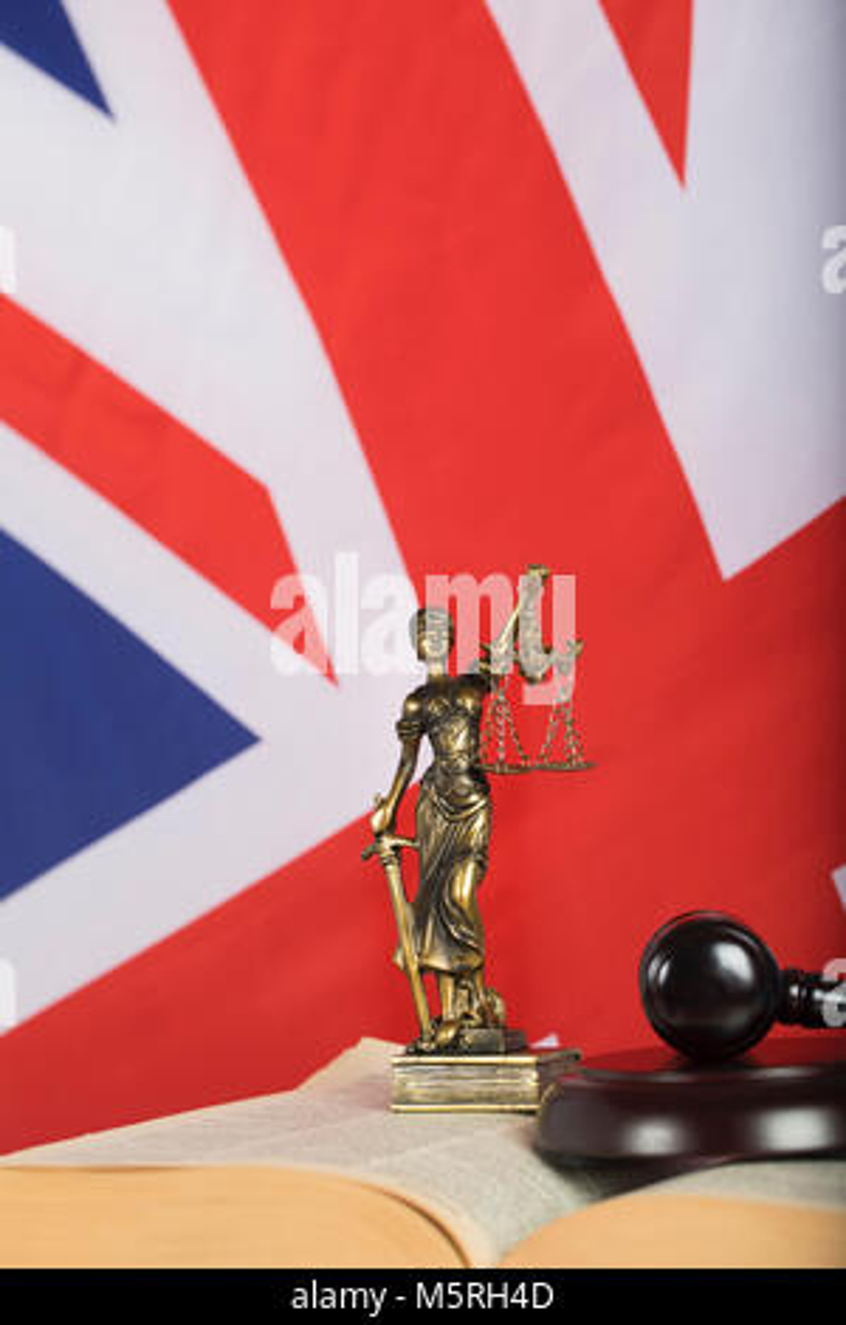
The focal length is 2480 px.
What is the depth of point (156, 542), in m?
0.918
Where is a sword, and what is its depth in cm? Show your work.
Location: (401, 917)
Edge pixels: (384, 833), (427, 1041)
Span in pixels = √((427 − 384)² + (1041 − 833)²) = 212 px
Real span ≈ 6.5 cm
Distance = focal length × real span ÷ span in pixels = 2480 × 6.5 ÷ 212 = 76.0 cm
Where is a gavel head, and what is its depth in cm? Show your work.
Location: (709, 985)
Edge pixels: (678, 917), (743, 1052)
Span in pixels = √((743 − 678)² + (1052 − 917)²) = 150 px
Real span ≈ 3.6 cm
Distance = focal length × real span ÷ span in pixels = 2480 × 3.6 ÷ 150 = 59.5 cm
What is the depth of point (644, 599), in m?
0.875
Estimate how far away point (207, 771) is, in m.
0.911
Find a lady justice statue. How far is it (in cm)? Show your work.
Location: (455, 827)
Edge pixels: (438, 1052), (534, 568)
Span in pixels = √((534 − 438)² + (1052 − 568)²) = 493 px
Real span ≈ 15.0 cm
Distance = focal length × real span ÷ span in pixels = 2480 × 15.0 ÷ 493 = 75.5 cm
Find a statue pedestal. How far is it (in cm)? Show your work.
Location: (477, 1081)
Edge pixels: (393, 1089), (573, 1067)
Span in pixels = √((573 − 393)² + (1089 − 1067)²) = 181 px
Real span ≈ 5.3 cm
Distance = focal length × real span ÷ span in pixels = 2480 × 5.3 ÷ 181 = 72.6 cm
